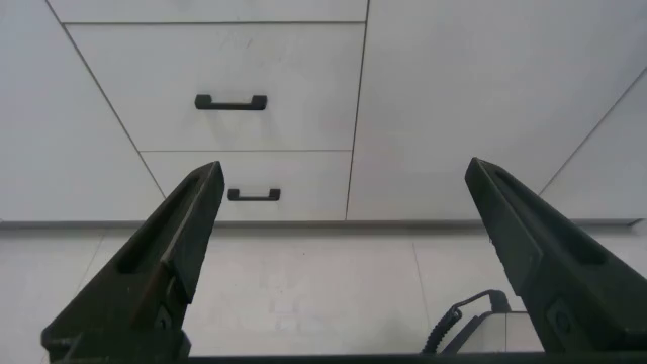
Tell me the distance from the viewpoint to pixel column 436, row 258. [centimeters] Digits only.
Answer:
80.8
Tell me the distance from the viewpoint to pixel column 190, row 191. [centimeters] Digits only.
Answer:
10.6
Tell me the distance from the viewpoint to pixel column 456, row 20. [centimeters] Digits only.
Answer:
40.4
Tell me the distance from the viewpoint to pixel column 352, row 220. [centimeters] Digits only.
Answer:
76.7
